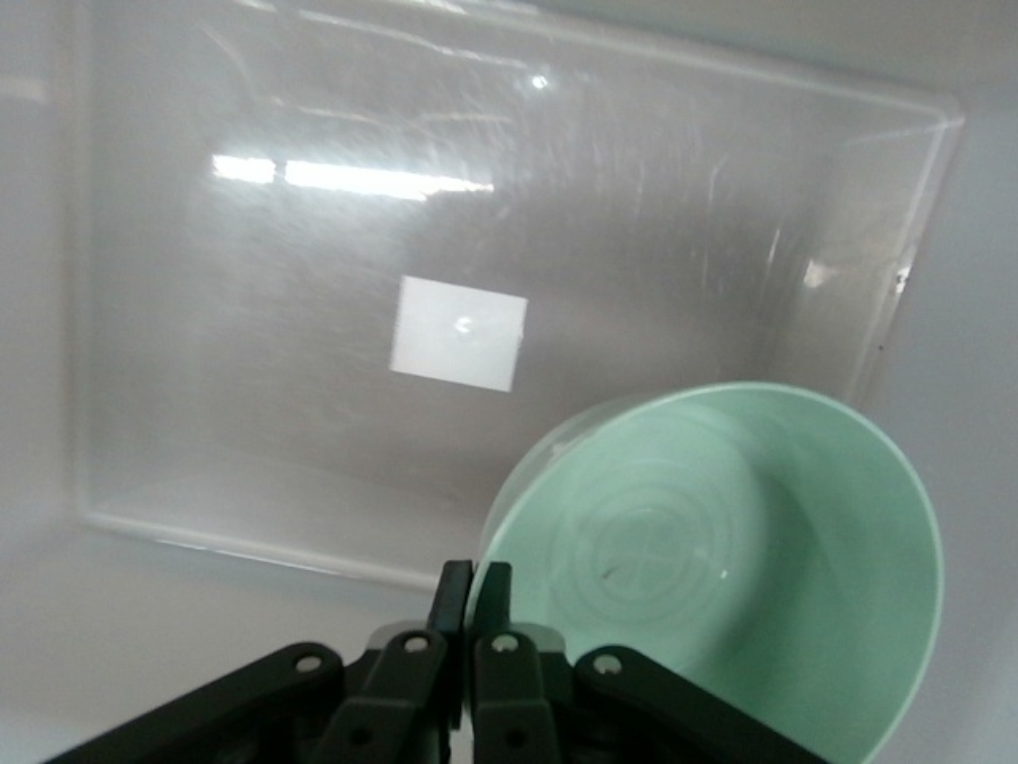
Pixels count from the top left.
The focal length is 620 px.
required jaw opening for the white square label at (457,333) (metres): 0.046
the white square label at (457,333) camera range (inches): 9.0
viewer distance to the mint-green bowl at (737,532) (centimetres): 18.2
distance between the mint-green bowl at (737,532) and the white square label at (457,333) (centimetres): 11.7
